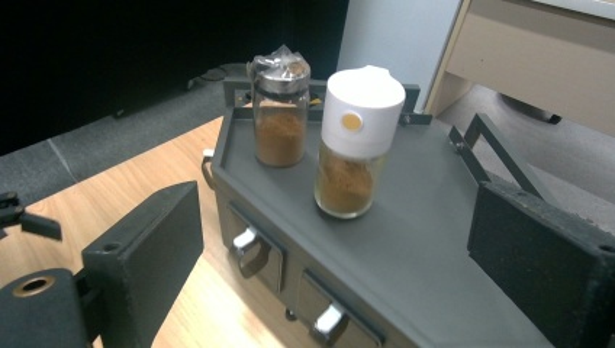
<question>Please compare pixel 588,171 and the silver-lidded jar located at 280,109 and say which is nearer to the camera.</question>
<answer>silver-lidded jar located at 280,109</answer>
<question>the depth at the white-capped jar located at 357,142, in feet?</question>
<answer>0.9</answer>
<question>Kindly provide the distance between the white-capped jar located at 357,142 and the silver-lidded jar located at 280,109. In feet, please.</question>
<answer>0.3</answer>
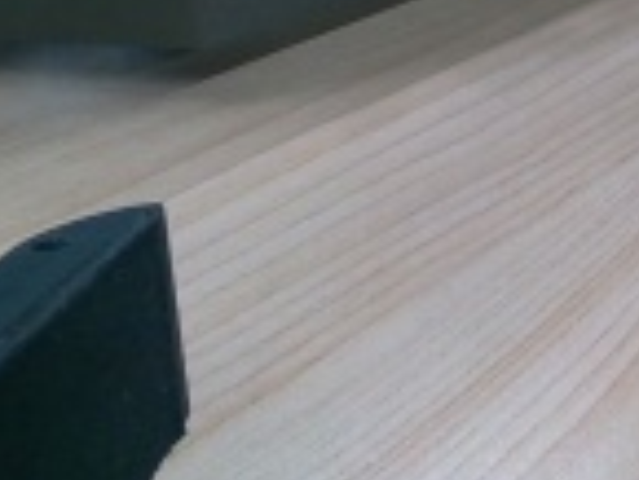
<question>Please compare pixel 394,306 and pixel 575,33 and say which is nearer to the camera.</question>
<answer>pixel 394,306</answer>
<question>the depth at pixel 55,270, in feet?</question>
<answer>0.3</answer>
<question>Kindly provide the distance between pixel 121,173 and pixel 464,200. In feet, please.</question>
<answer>0.3</answer>
